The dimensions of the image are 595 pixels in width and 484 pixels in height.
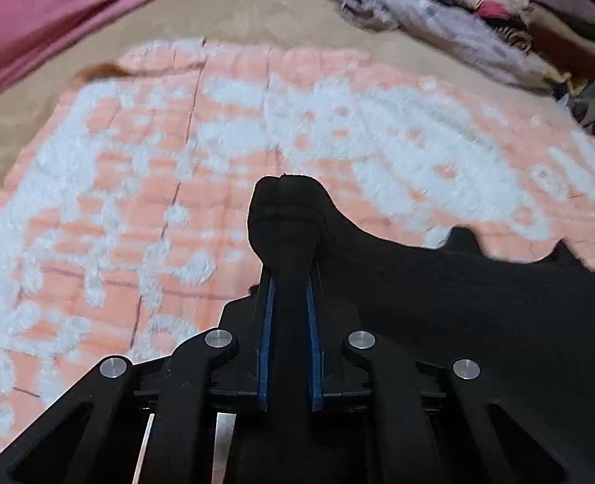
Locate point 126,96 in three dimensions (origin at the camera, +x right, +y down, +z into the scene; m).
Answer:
(-0.174, -0.142, 0.288)

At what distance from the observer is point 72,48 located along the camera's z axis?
0.360 m

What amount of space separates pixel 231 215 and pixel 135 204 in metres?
0.068

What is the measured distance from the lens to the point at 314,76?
0.380 metres

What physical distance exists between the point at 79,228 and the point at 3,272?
2.52 inches

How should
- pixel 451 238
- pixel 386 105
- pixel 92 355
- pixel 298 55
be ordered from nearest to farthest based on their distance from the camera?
pixel 92 355 < pixel 451 238 < pixel 386 105 < pixel 298 55

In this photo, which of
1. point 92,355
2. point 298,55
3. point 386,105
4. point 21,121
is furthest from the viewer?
point 298,55

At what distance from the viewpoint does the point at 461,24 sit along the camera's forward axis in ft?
2.287

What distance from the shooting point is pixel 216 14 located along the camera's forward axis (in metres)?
0.507

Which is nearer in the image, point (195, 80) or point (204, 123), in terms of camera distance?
point (204, 123)

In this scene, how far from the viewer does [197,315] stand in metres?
0.173

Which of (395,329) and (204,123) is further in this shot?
(204,123)

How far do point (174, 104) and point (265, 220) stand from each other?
0.778 ft

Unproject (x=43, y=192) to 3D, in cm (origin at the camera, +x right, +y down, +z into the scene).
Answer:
(-18.9, -3.0, 19.9)

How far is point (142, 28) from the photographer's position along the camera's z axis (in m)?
0.425

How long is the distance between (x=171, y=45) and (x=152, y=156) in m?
0.222

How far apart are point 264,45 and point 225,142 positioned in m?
0.251

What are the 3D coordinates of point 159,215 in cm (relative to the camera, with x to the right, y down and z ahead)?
(-9.1, -1.6, 21.1)

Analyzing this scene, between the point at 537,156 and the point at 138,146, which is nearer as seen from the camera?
the point at 138,146

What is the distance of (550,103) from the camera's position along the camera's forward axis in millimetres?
616

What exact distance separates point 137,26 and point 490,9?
4.791ft

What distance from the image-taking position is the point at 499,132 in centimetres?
40.5

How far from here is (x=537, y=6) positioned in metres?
1.011
